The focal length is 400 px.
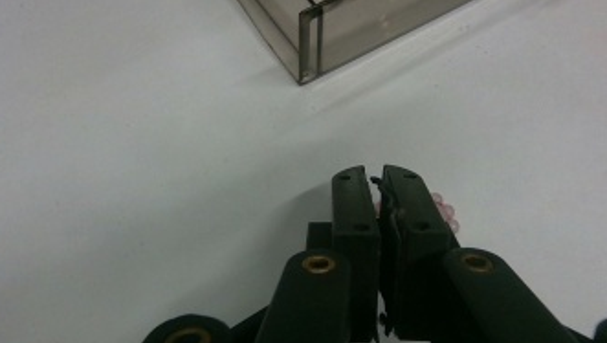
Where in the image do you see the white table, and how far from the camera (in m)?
(112,149), 0.126 m

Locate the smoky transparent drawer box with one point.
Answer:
(331, 21)

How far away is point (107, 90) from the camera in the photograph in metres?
0.135

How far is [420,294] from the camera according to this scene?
0.234ft

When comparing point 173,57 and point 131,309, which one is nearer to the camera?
point 131,309

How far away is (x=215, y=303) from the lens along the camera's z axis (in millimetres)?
105

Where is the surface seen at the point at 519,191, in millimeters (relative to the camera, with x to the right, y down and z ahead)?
(66, 6, 116)

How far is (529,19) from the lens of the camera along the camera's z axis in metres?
0.146

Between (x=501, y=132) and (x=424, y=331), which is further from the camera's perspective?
(x=501, y=132)

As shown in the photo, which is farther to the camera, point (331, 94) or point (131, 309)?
point (331, 94)

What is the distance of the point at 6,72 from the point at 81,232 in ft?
0.214

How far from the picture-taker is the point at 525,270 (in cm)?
10.6

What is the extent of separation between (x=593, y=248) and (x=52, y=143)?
0.164 meters

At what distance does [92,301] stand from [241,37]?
3.74 inches

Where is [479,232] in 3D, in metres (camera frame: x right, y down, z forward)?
(0.051, 0.018, 0.111)

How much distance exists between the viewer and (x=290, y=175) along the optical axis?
0.395 ft

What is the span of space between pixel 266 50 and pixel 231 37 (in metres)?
0.014

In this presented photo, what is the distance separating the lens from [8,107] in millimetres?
133

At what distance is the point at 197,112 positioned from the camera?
131 mm
